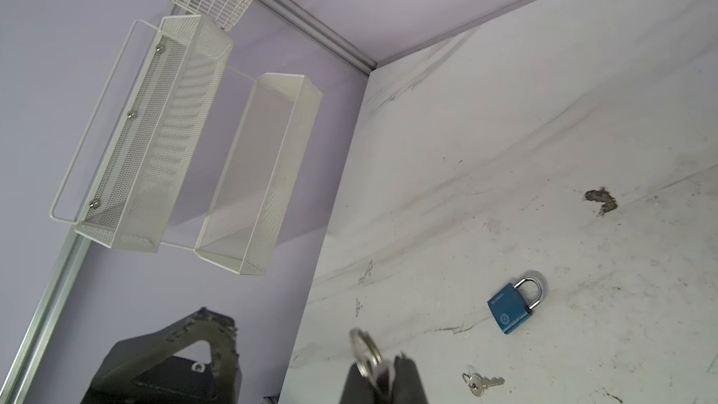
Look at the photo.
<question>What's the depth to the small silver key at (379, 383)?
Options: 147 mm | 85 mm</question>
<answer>85 mm</answer>
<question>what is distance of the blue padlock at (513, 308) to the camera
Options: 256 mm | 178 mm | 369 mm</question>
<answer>369 mm</answer>
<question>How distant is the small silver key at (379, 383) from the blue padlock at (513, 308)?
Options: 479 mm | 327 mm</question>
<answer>327 mm</answer>
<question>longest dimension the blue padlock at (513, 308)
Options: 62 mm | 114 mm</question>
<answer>62 mm</answer>
